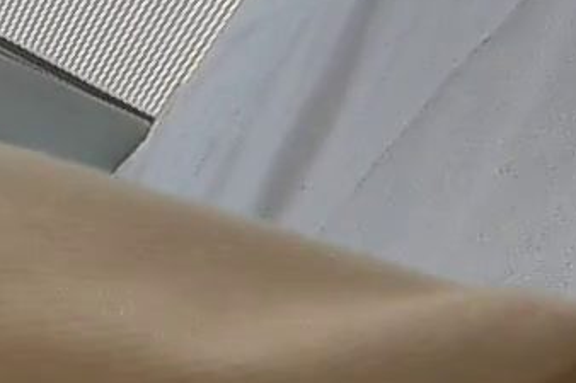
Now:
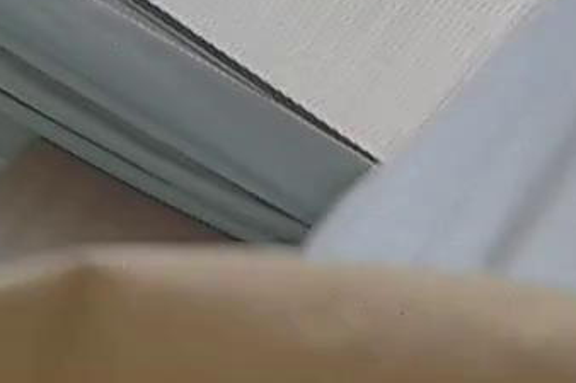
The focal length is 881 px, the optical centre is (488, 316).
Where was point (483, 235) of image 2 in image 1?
[256, 177]
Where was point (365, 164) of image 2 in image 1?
[143, 125]
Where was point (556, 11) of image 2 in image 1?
out of view
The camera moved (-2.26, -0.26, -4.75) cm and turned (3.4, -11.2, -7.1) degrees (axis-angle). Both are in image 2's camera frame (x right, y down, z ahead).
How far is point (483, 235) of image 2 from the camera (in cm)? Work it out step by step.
In image 1: (256, 177)
Lens distortion: small
Corrected for the turn = (256, 177) rotated by (-3.4, 11.2, 7.1) degrees = (449, 217)
Parallax in x = 449 - 483 = -34 px
Pixels from centre = 449 - 488 = -39 px
Depth = (focal length * move right - pixels from centre * move ahead) / parallax = (881 * (-2.26) - (-39) * (-4.75)) / (-34) = (-1991.06 - 185.25) / (-34) = -2176.31 / (-34) = 64.0 cm
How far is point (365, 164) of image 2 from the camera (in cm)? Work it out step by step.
In image 1: (143, 125)
Lens distortion: too large to triangulate
Depth by eye ~ 132.9 cm
